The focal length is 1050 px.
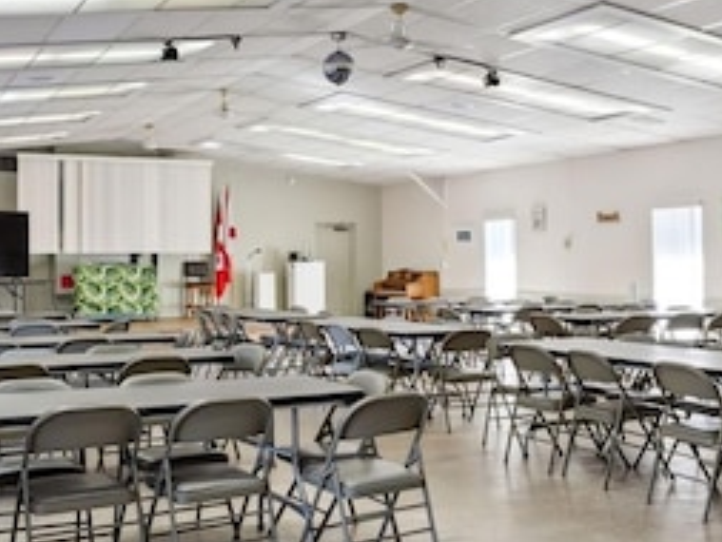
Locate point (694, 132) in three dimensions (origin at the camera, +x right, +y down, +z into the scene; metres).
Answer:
(4.25, -1.76, 13.23)

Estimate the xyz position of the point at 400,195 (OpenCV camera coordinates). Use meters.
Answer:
(0.83, -1.55, 21.36)

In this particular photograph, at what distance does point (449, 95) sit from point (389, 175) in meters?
7.98

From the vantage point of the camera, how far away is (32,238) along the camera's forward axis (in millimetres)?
18018

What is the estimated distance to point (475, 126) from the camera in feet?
46.7

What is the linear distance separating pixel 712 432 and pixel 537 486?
1.08 m

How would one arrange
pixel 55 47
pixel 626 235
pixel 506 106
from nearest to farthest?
pixel 55 47, pixel 506 106, pixel 626 235

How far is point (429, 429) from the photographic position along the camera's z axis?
834 centimetres

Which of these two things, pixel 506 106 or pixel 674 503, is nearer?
pixel 674 503

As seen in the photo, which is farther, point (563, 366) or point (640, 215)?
point (640, 215)

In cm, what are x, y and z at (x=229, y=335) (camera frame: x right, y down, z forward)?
(-147, 72, 1191)

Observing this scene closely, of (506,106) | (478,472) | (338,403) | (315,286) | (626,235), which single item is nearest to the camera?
(338,403)

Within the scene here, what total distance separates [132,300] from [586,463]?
13153 millimetres

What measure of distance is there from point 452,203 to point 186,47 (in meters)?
10.2

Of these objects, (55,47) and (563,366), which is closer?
(563,366)

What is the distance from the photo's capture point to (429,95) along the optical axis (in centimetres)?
1264

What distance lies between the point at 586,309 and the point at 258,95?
4951 mm

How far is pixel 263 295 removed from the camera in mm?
20671

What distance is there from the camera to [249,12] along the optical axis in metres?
8.54

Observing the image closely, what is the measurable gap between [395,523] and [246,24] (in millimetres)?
5380

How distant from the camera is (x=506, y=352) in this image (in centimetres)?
782

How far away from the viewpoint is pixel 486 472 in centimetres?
657

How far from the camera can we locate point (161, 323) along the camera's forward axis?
63.8 feet
